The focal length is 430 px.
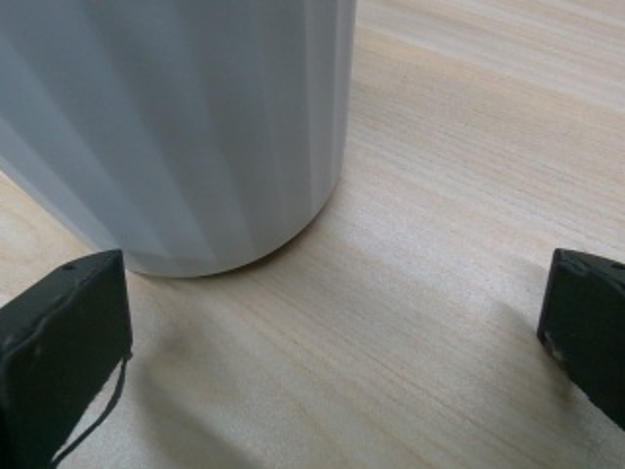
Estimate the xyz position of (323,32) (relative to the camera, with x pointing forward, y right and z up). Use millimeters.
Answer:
(66, 2, 32)

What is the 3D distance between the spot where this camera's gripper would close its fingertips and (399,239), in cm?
1.9

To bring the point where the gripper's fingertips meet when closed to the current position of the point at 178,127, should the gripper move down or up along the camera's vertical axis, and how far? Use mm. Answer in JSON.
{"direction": "up", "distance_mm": 22}

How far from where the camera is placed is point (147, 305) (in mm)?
106

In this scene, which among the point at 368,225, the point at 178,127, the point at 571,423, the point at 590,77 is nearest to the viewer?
the point at 178,127

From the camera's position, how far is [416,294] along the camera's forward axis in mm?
105

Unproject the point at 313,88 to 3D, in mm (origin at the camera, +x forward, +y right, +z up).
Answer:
(72, 0, 25)

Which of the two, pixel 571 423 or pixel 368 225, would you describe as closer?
pixel 571 423

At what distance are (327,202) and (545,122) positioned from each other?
72 mm

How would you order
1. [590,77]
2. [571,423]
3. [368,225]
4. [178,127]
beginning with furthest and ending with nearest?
[590,77] → [368,225] → [571,423] → [178,127]

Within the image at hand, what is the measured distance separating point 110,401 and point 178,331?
21 millimetres

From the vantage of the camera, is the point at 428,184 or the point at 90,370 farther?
the point at 428,184

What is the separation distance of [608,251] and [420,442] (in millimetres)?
68

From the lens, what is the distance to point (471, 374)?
96mm

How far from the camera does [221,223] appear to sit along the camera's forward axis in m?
0.09

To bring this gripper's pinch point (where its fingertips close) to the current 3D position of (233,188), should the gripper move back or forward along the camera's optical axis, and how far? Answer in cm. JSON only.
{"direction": "back", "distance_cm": 3.5}

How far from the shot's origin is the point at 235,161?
0.07 m

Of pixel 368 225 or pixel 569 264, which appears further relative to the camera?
pixel 368 225

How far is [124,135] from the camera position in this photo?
60 millimetres

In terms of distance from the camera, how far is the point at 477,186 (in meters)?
0.12

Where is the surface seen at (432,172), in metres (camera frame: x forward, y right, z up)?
(0.123, 0.034, 0.018)

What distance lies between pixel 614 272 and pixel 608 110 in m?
0.09

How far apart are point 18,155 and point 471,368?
0.10 metres

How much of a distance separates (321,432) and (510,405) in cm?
4.1

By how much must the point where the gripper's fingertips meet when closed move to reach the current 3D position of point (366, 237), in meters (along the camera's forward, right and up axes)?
(0.001, 0.010, 0.006)

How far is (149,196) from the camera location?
7.3cm

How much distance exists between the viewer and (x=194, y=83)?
56mm
